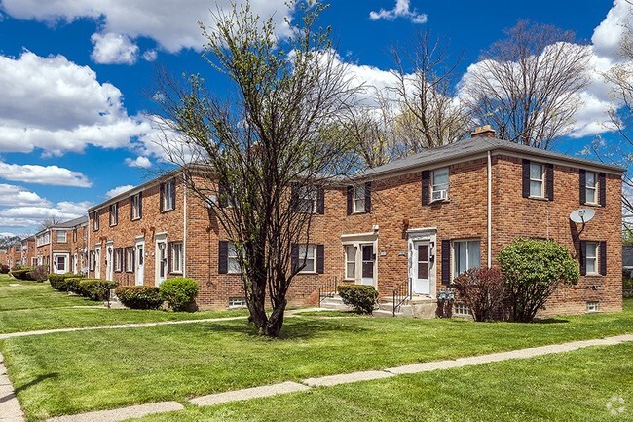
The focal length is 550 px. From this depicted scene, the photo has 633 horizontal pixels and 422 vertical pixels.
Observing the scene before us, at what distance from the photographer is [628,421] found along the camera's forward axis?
6.15 meters

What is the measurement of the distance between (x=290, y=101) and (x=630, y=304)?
20884 mm

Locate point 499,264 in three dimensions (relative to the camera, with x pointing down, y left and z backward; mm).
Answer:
(1722, -5871, -17562)

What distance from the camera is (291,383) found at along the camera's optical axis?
7980 mm

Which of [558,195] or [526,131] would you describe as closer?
[558,195]

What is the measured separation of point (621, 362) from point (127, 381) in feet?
27.1

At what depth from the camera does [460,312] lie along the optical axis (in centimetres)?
1883

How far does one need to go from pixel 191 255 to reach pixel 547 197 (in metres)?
13.4

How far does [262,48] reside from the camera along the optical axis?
38.2 feet

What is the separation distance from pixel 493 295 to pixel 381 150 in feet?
78.5

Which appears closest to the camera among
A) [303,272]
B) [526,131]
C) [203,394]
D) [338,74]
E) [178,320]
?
[203,394]

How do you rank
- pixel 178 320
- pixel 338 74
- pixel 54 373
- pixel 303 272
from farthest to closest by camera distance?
pixel 303 272 → pixel 178 320 → pixel 338 74 → pixel 54 373

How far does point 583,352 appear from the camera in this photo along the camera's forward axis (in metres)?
10.5

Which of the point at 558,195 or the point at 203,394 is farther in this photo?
the point at 558,195

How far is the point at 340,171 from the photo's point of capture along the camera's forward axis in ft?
41.8

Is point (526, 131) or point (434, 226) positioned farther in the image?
point (526, 131)

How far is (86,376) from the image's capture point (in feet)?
27.9

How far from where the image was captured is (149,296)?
21.2m

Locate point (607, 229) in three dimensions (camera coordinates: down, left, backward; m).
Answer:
(0.72, -11.30, -21.23)

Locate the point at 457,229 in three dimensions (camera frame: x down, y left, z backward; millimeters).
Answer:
(647, -4919, -19094)

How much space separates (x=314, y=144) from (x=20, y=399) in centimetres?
727

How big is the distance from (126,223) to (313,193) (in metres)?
20.6

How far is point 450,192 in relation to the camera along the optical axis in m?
19.4
